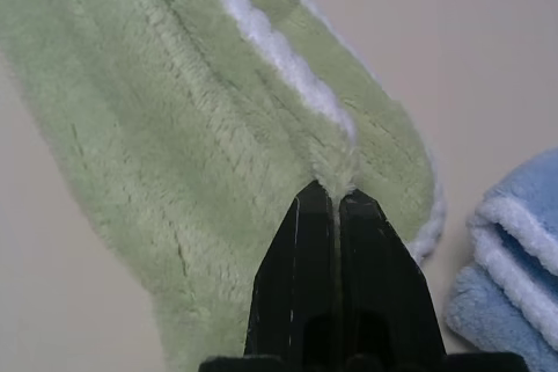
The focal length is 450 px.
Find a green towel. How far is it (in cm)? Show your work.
Pixel: (190, 92)
Endpoints: (51, 146), (309, 6)
Size in the image = sqrt((309 - 51)^2 + (146 - 6)^2) = 294 px
Physical size ≈ 11.4 cm
Depth = focal length * physical size / size in the image = 450 * 11.4 / 294 = 17.4 cm
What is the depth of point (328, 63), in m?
0.18
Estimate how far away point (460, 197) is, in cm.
18.7
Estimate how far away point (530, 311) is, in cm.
13.9
